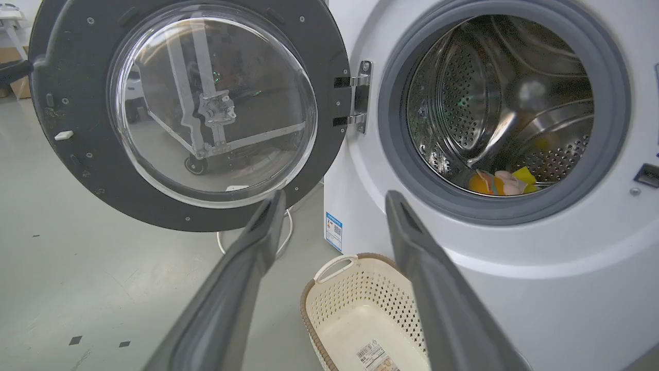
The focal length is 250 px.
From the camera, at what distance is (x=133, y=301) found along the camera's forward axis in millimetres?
638

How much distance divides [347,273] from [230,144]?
0.381 meters

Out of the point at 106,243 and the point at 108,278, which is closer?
the point at 108,278

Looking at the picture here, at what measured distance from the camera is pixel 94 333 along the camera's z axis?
562 millimetres

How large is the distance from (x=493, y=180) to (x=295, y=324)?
57.8 centimetres

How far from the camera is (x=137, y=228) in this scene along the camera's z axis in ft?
2.866

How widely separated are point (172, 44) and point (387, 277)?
583 millimetres

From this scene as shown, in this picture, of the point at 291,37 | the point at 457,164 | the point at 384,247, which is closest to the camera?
the point at 291,37

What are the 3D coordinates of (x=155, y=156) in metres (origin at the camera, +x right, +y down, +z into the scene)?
(-0.250, -0.038, 0.359)

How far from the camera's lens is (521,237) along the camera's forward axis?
1.210ft

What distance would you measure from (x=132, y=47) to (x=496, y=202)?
56.7 cm

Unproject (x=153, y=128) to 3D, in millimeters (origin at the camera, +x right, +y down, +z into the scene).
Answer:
(-243, -77, 345)

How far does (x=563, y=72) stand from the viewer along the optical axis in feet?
1.746

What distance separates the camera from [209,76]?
34.4 centimetres

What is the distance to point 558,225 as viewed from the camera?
32.9cm

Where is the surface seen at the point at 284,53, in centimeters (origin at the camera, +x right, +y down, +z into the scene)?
(-6.1, -18.3, 35.2)

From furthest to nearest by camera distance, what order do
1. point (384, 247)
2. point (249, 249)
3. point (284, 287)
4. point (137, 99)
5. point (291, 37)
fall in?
1. point (284, 287)
2. point (384, 247)
3. point (291, 37)
4. point (137, 99)
5. point (249, 249)

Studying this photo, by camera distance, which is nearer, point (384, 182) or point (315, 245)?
point (384, 182)

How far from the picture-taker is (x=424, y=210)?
488 millimetres

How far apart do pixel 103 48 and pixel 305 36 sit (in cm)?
26.8

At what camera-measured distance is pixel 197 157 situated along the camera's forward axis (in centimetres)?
37.8

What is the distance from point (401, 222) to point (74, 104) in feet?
1.415
